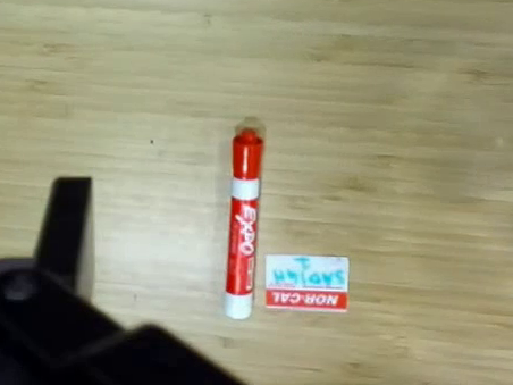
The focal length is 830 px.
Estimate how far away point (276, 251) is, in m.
0.524
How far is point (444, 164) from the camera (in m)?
0.490
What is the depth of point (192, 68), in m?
0.497
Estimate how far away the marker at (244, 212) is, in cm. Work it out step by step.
Real size ≈ 12.4 cm
Opposite edges: (240, 318), (248, 124)
Size in pixels = √((248 − 240)² + (318 − 124)²) = 194 px
Distance from the camera = focal length × real size / size in pixels = 830 × 12.4 / 194 = 53.1 cm
